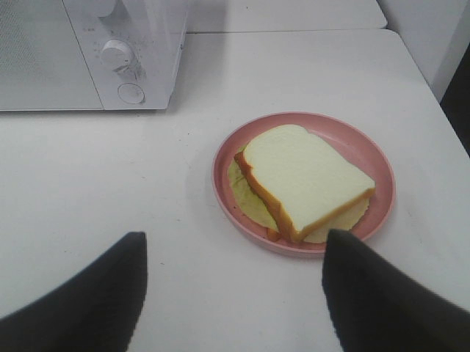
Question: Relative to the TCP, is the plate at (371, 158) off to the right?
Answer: yes

